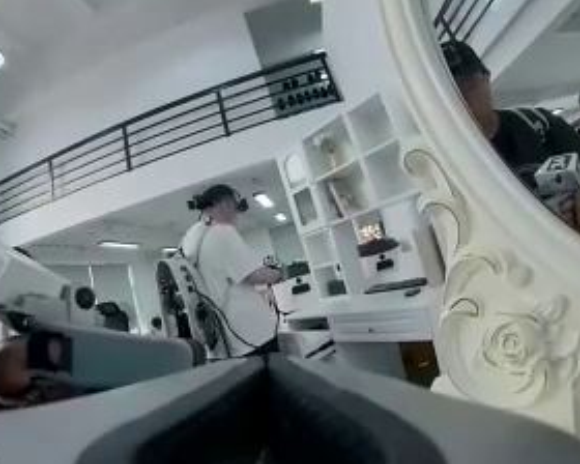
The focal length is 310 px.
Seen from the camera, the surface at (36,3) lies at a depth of 306 cm.
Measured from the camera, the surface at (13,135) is 410 cm away.
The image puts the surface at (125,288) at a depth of 540 cm.
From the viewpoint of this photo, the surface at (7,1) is 278 cm away.
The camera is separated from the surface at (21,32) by 335 cm.
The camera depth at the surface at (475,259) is 30 cm.
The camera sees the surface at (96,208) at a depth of 388 cm.
